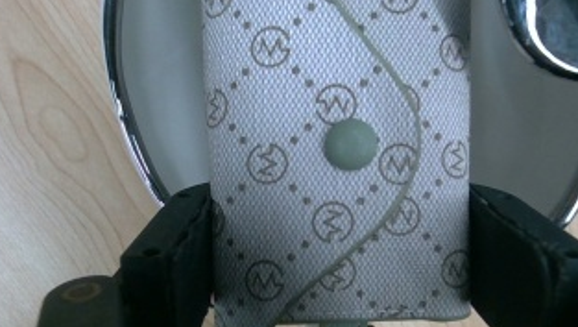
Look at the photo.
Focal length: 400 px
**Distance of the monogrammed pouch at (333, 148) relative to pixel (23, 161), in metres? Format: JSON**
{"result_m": 0.145}

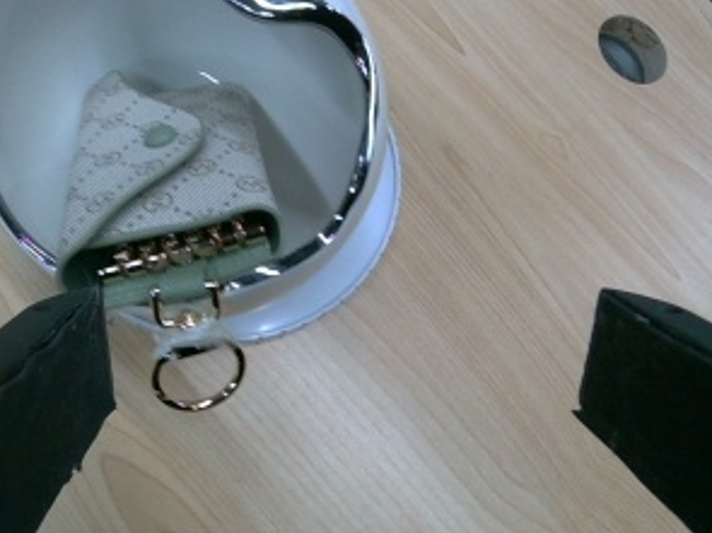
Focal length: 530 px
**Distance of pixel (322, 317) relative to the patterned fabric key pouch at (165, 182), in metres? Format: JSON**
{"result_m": 0.112}

